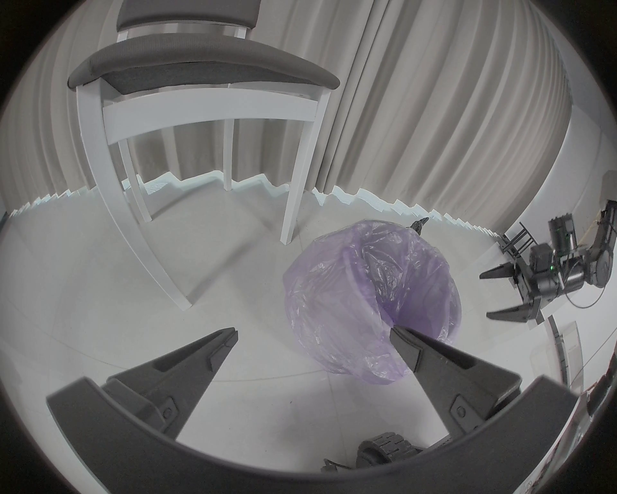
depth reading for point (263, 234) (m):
0.533
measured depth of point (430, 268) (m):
0.267
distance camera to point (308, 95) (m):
0.242
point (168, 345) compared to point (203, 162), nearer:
point (168, 345)
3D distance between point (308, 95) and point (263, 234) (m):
0.406
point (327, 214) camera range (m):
0.704
